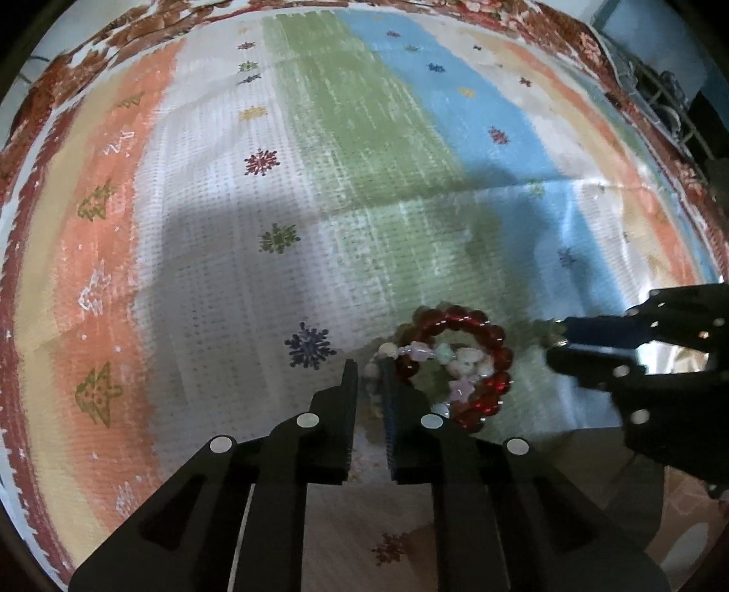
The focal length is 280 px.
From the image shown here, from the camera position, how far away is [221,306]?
0.409 ft

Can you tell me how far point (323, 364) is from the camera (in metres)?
0.12

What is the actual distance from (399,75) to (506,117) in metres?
0.11

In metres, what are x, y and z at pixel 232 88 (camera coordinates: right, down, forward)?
(-0.116, -0.182, 0.174)

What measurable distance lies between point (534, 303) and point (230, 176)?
20.4 centimetres

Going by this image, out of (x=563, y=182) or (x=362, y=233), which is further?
(x=563, y=182)

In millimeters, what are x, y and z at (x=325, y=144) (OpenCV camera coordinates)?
(-26, -99, 163)

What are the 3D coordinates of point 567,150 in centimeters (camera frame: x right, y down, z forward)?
(21.8, -15.9, 21.2)

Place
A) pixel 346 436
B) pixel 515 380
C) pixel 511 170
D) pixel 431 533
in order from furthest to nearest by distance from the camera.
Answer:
pixel 511 170 → pixel 515 380 → pixel 431 533 → pixel 346 436

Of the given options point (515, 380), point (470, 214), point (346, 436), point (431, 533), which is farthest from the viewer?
point (470, 214)

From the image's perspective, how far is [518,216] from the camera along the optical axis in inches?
6.66

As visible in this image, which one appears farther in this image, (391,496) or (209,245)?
(209,245)

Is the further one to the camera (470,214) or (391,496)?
(470,214)

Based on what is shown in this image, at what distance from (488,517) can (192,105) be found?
0.976ft

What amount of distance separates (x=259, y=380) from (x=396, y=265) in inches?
3.50

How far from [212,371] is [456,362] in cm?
11.8

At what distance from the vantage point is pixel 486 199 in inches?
6.63

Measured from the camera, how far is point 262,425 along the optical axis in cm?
11.1

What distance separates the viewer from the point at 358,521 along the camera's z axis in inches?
4.06

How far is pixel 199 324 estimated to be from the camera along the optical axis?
12.0 centimetres

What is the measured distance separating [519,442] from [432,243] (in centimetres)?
11.5

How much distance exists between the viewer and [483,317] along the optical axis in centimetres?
14.2

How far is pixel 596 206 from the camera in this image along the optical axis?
195 millimetres
